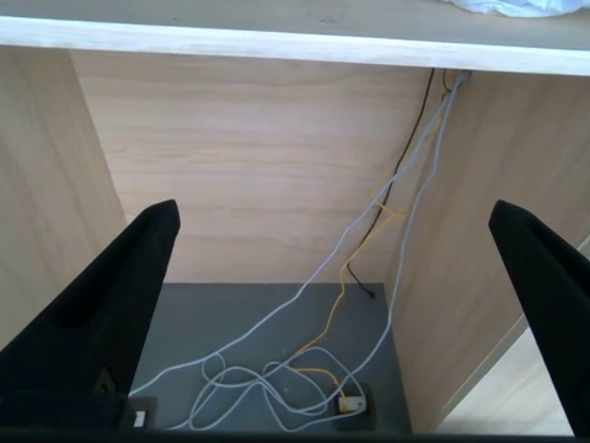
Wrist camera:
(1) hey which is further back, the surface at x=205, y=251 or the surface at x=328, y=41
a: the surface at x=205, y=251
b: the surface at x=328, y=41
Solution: a
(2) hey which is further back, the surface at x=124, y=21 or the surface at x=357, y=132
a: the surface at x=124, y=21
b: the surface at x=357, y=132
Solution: b
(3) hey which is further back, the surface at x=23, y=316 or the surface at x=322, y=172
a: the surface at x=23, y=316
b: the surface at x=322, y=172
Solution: b
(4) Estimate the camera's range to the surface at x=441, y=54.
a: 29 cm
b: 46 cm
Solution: a
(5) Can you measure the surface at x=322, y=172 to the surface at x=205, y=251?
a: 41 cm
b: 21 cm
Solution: a
